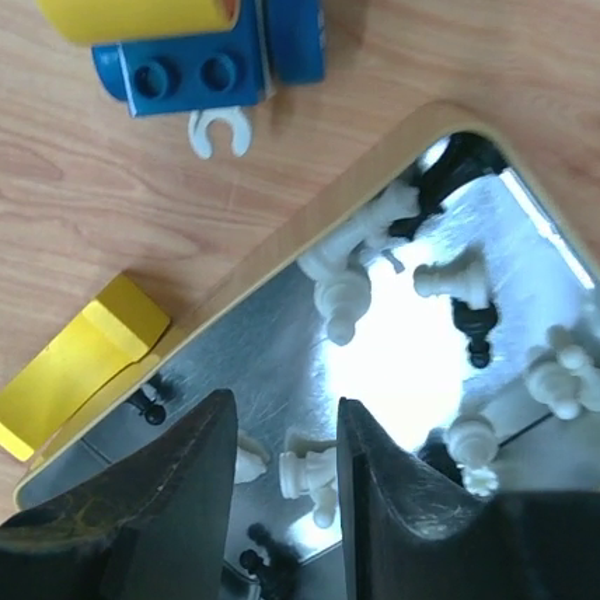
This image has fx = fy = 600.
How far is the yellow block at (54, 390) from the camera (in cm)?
22.7
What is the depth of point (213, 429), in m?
0.12
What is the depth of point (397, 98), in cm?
18.2
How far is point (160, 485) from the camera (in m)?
0.09
